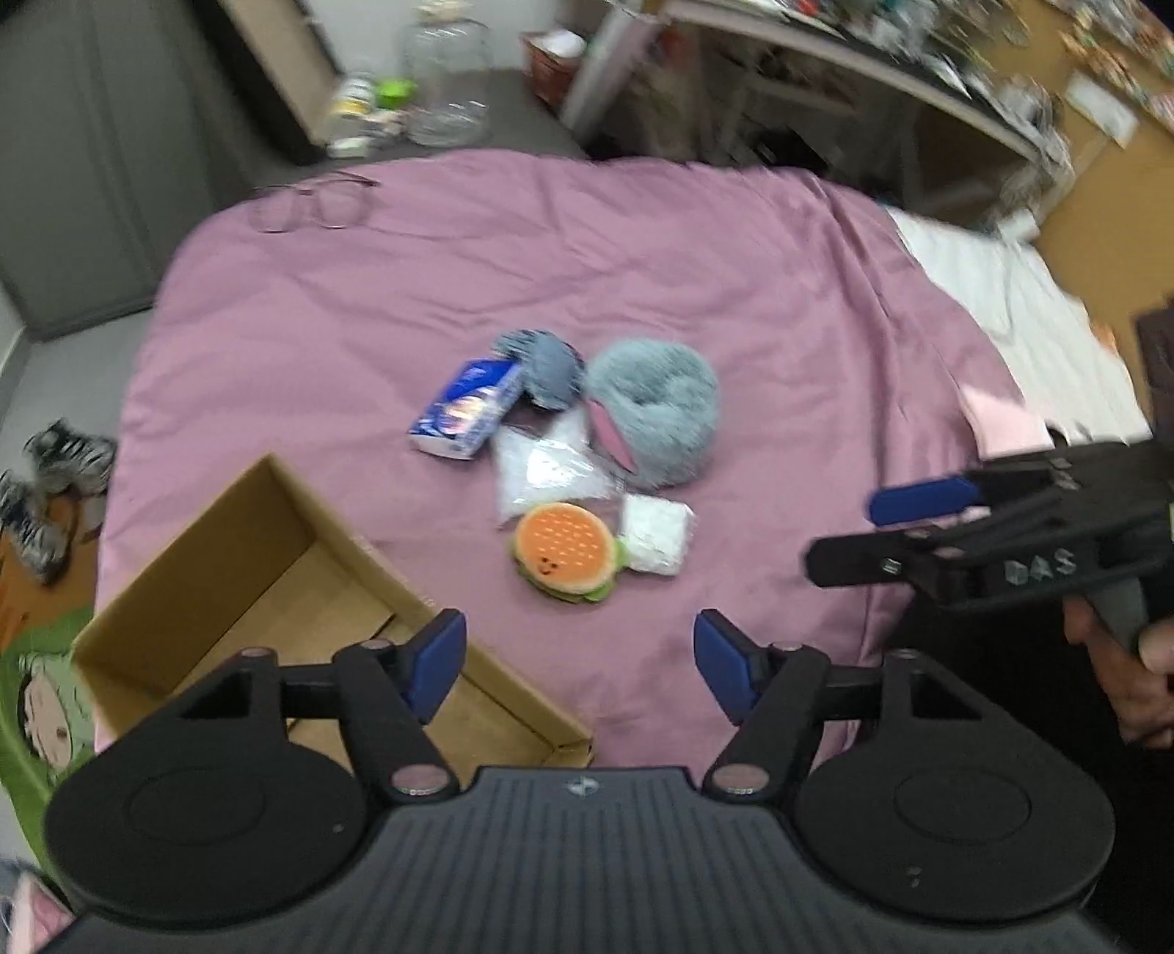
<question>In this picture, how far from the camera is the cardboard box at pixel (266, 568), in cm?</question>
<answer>27.5</answer>
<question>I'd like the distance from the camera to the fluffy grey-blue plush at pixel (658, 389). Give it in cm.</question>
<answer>32.3</answer>
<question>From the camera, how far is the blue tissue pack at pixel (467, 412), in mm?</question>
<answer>328</answer>
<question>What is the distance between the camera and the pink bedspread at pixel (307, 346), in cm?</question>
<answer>37.6</answer>
